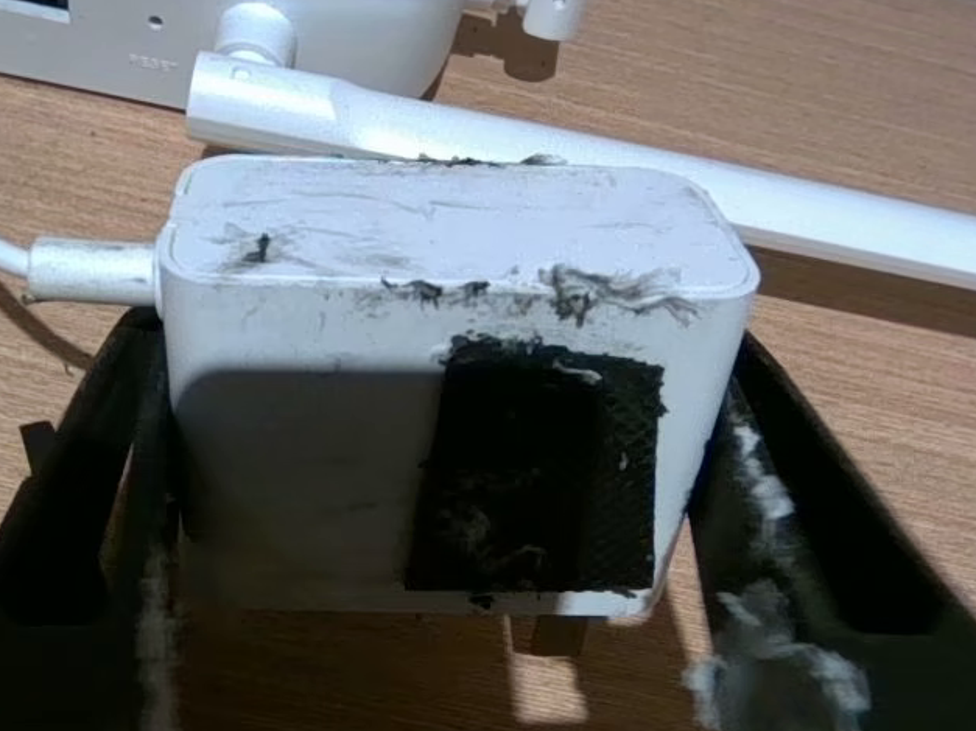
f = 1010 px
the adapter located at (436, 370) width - 0.056 metres
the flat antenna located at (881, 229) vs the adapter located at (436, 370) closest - the adapter
